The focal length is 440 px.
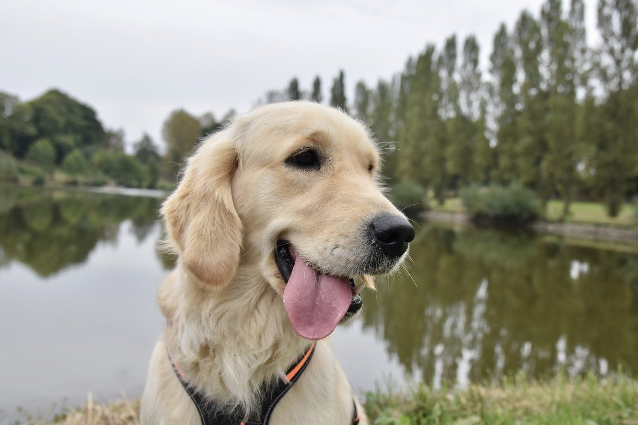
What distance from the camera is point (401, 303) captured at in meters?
9.89

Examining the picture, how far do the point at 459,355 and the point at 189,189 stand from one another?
6.38 meters

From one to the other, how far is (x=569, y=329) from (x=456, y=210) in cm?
3115

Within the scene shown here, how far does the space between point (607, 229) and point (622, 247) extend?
20.3ft

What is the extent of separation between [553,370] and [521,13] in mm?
39621

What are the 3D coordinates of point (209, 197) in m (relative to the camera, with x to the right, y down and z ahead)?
(-0.53, -0.07, 2.11)

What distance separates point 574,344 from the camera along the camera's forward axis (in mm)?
7894

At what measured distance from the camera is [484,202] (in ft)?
111

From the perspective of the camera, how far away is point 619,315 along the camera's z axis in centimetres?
964

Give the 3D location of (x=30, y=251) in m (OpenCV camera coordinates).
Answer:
(-7.46, 1.02, 11.33)

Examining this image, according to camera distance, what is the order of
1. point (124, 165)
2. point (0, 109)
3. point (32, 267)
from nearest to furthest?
point (32, 267) → point (0, 109) → point (124, 165)

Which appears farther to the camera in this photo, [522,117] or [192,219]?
[522,117]

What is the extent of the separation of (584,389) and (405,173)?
43071mm

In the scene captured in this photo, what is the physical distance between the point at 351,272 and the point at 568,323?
886 centimetres

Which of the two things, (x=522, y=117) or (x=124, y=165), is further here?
(x=124, y=165)

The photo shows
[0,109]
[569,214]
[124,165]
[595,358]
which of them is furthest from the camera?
[124,165]

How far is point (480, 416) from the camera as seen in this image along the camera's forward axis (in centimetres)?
375

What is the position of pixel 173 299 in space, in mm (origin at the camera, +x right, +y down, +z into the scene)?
(-773, 461, 2328)

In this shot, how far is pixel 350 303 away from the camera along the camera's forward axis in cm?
198

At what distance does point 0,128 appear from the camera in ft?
188

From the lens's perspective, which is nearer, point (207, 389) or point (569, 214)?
point (207, 389)

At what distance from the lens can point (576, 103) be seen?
3209 cm

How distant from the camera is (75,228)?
16.6m
